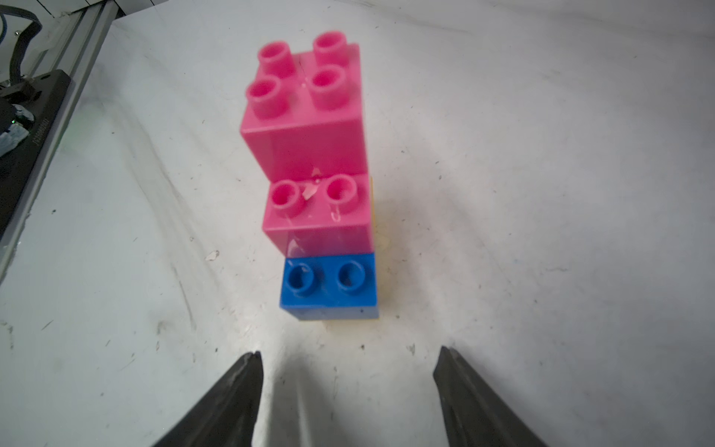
to point at the stacked bricks seen at (317, 174) how must the gripper move in left right and up down
In meters, please. Use signs: + is left and up.
Answer: +0.010, +0.065
What is the projected distance from the fingertips to the stacked bricks seen at (317, 174) along the approach direction (meters)?
Answer: 0.014
